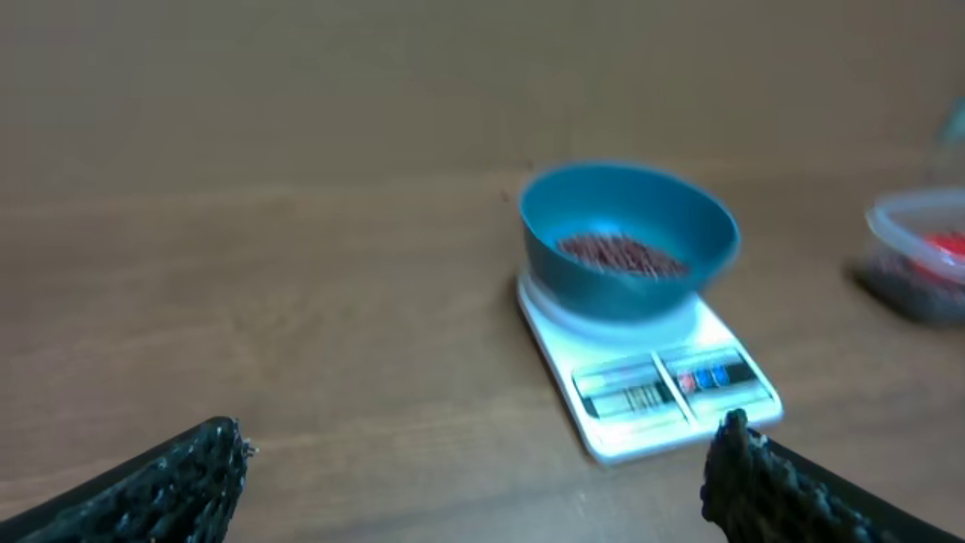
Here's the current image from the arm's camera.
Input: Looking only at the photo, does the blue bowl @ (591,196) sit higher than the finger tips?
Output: Yes
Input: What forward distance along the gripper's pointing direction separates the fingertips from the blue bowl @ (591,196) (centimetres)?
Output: 37.4 cm
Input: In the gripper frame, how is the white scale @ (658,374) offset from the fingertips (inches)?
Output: 5.1 in to the right, 6.1 in down and 8.7 in forward
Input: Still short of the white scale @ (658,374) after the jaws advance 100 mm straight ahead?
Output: Yes
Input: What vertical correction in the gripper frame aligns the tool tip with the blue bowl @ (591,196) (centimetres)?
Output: 6.6 cm down
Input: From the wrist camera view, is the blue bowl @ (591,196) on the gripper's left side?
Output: No
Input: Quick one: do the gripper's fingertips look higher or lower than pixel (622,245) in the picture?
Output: Lower
